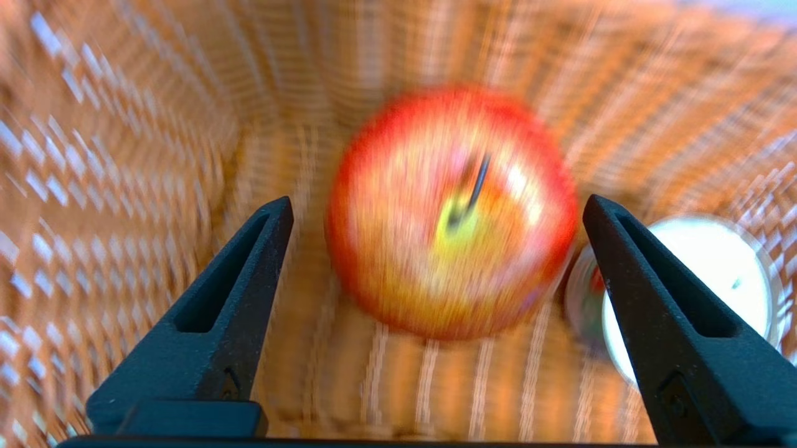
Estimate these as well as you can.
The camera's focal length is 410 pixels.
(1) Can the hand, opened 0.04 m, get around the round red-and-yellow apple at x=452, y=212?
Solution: No.
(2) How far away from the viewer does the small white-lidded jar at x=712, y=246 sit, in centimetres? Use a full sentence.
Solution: The small white-lidded jar at x=712, y=246 lies at roughly 14.5 cm from the camera.
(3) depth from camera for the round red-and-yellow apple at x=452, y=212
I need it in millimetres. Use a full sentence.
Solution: Looking through the camera, the round red-and-yellow apple at x=452, y=212 is about 105 mm away.
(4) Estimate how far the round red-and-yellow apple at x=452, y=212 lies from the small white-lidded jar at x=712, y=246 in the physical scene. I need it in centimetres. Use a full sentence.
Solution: The estimated distance from the round red-and-yellow apple at x=452, y=212 to the small white-lidded jar at x=712, y=246 is 10.8 cm.
